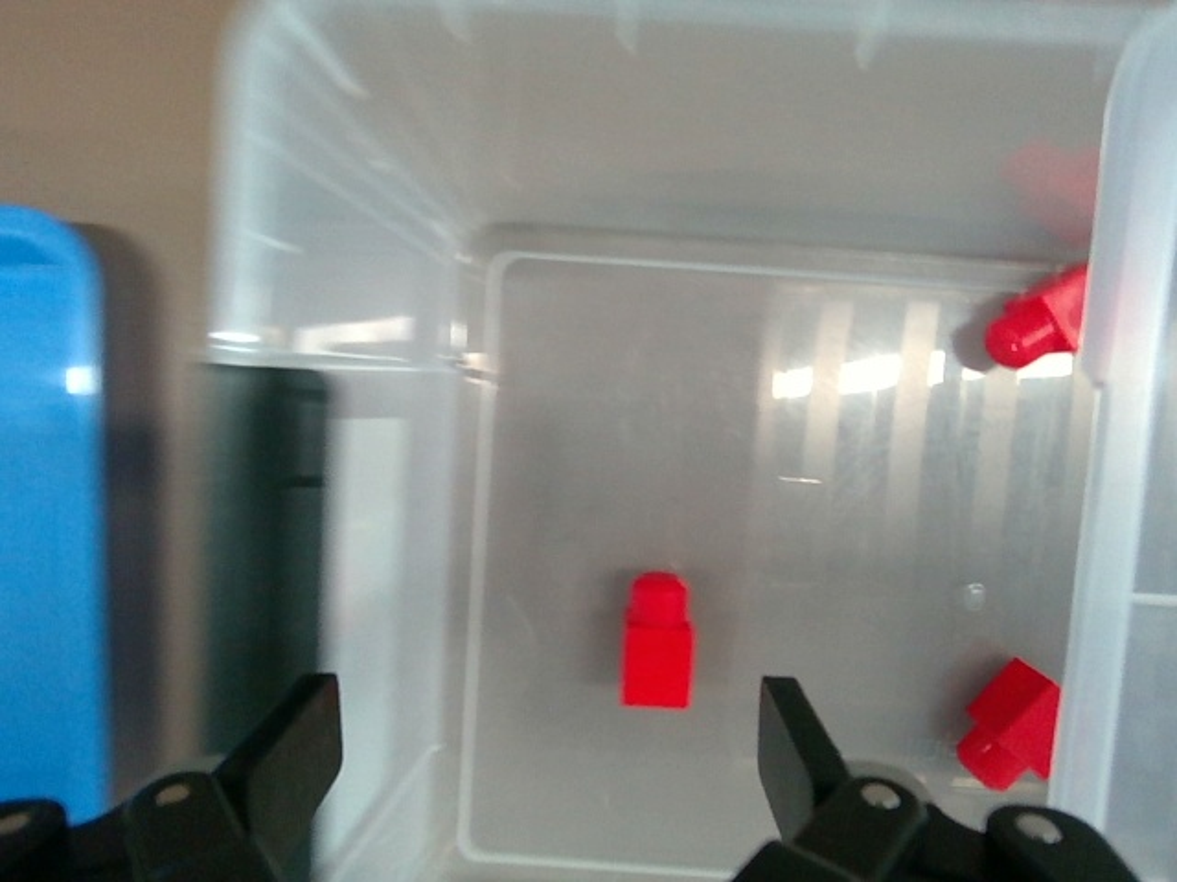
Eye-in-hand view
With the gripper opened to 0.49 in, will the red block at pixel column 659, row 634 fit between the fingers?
No

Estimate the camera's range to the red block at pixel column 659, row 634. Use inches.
About 12.5 in

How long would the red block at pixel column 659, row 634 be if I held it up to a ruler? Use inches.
About 2.3 in

